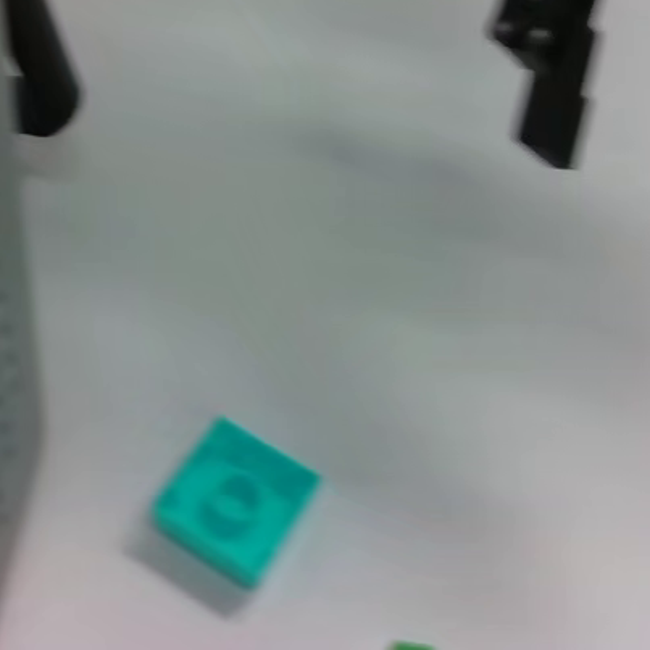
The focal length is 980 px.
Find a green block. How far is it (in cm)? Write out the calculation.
Position in the image: (231, 505)
Edges: (198, 557), (267, 444)
Size in pixels = √((267 − 198)² + (557 − 444)²) = 132 px
Physical size ≈ 3.3 cm
Distance = focal length × physical size / size in pixels = 980 × 3.3 / 132 = 24.5 cm
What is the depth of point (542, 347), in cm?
29.0
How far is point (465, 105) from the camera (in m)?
0.354
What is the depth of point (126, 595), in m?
0.237
